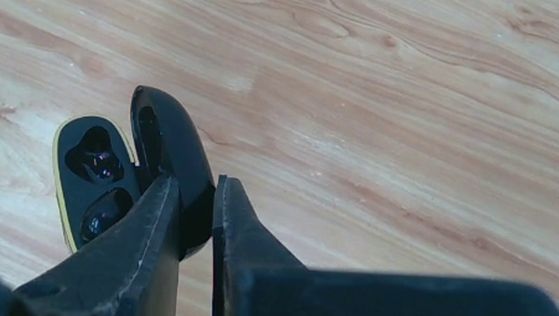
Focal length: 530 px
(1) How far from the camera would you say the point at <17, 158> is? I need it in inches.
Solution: 14.7 inches, roughly.
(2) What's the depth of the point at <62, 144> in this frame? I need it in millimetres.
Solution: I'd say 149 millimetres.
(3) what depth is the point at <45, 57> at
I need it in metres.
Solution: Close to 0.379 metres.
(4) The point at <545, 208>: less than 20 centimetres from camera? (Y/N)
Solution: N.
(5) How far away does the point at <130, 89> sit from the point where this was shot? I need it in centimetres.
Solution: 38.5 centimetres from the camera.
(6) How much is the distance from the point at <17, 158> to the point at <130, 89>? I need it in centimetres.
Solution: They're about 9.7 centimetres apart.
